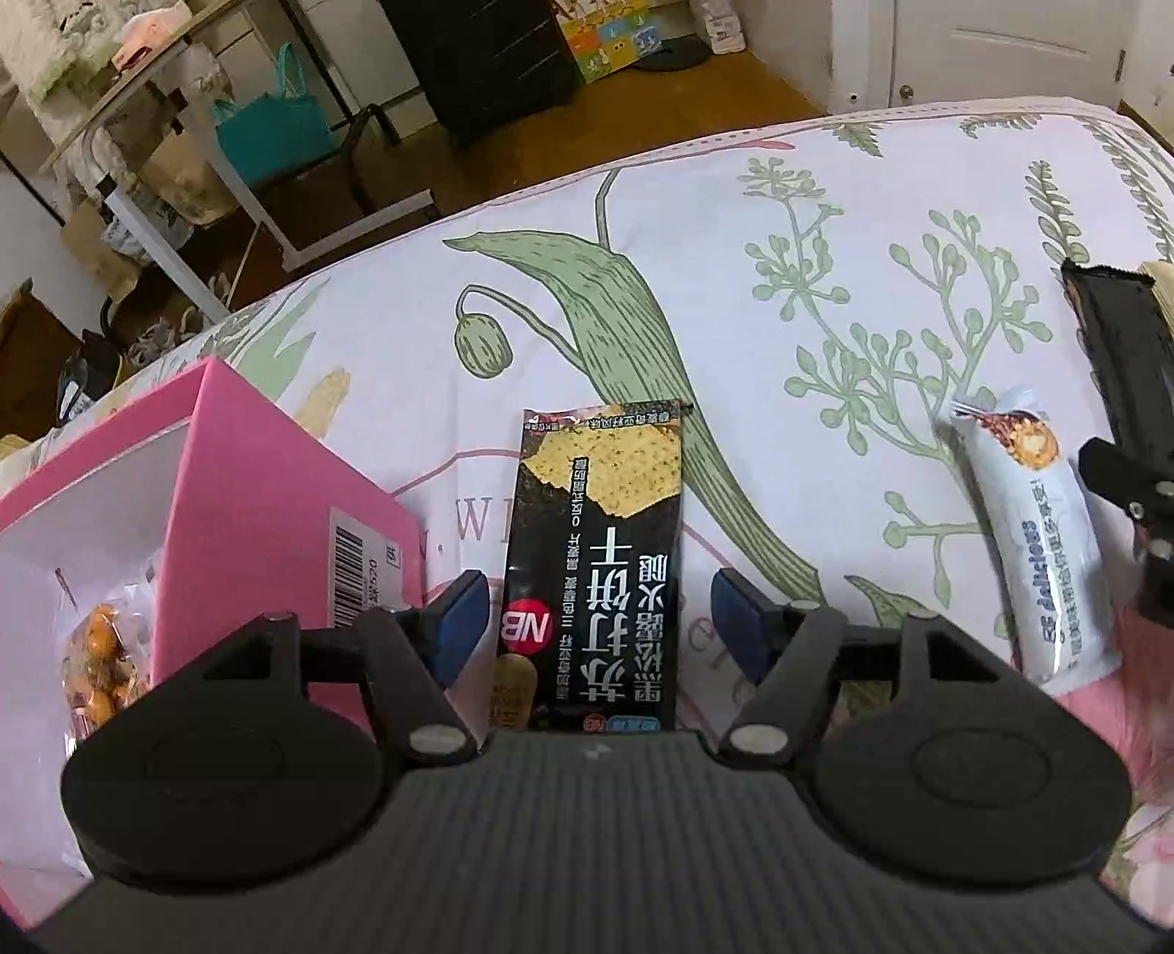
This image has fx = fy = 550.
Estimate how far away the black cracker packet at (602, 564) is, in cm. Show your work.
Real size ≈ 5.3 cm
Opposite edges: (505, 562), (679, 567)
Size in pixels = √((679 − 505)² + (567 − 562)²) = 174 px
Depth = focal length × real size ÷ size in pixels = 550 × 5.3 ÷ 174 = 16.8 cm
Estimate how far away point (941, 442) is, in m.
0.16
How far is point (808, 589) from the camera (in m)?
0.15
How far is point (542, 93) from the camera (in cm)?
112.8
